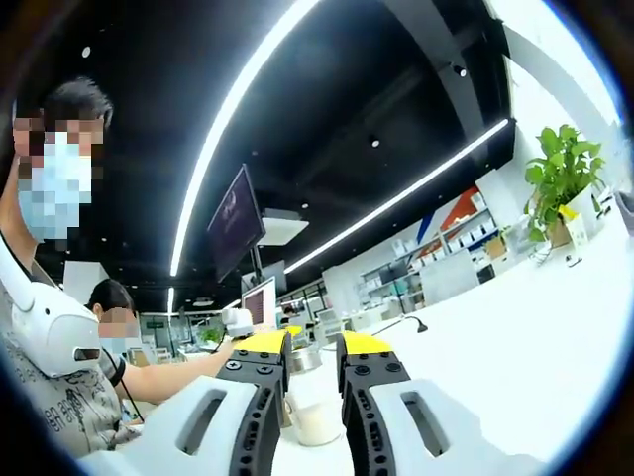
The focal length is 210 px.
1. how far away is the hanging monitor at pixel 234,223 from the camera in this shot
93.5 cm.
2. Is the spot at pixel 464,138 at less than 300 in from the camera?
Yes.
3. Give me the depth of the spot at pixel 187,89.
142.5 cm.
